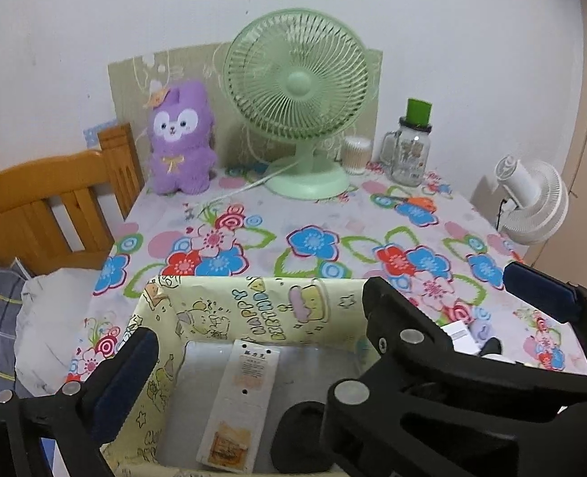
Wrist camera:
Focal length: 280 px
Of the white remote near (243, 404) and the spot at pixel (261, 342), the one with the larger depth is the spot at pixel (261, 342).
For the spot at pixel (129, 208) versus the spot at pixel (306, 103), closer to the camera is the spot at pixel (306, 103).
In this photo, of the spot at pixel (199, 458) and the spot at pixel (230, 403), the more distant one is the spot at pixel (230, 403).
